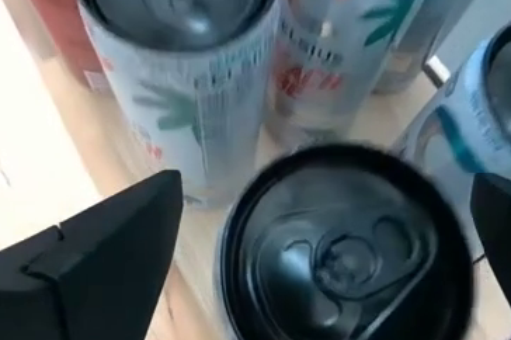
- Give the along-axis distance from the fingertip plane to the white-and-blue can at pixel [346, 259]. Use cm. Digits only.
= 1.0
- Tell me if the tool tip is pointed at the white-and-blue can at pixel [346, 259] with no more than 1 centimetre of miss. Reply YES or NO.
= NO
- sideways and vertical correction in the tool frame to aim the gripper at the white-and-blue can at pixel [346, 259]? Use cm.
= right 0.6; down 2.7
